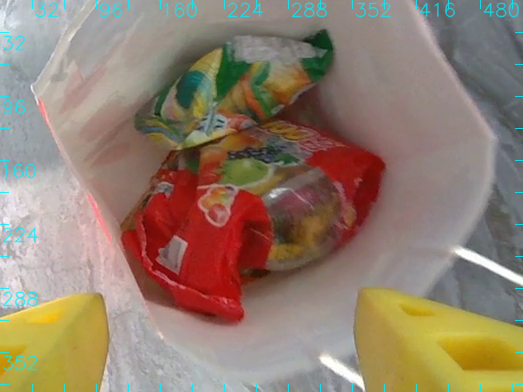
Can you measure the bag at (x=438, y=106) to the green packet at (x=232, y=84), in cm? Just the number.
14.4

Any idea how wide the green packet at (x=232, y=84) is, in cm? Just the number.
6.2

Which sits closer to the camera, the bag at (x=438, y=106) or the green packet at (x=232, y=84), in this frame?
bag

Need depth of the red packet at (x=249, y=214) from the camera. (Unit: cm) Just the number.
26.4

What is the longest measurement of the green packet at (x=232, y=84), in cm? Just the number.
15.3

